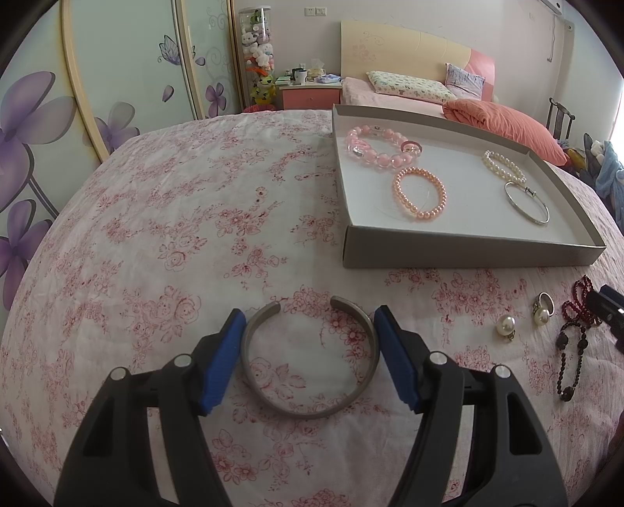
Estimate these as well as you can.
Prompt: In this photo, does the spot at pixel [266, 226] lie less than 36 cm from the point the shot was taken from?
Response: Yes.

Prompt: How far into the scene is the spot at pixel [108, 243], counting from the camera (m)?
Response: Looks like 0.162 m.

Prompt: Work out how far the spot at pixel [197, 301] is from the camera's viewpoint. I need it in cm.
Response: Looks like 13.0 cm.

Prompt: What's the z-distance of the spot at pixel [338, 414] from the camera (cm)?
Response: Somewhere near 9.3 cm.

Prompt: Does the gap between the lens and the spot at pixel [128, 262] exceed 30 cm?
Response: No.

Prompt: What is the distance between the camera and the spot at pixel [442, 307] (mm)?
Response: 124 mm.

